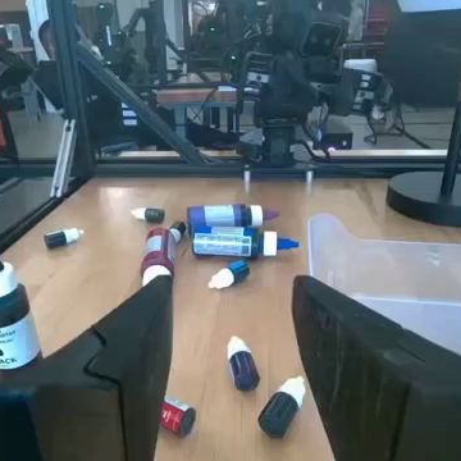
> How far must the end effector travel sideways and vertically to aim directly at the tiny bottle @ (283,405)? Answer in a sentence.
Correction is 1.7 inches right and 5.7 inches down.
> How should I move, left or right, to get my gripper in line with the small dark bottle @ (1,300)? Answer in a sentence.
I'd say left.
> Tell me the distance from the camera to the tiny bottle @ (283,405). Tell me briefly.
10.6 inches from the camera.
> How far away along the pointing direction is the small dark bottle @ (1,300) from the gripper fingertips? Tell me briefly.
Approximately 5.9 inches.
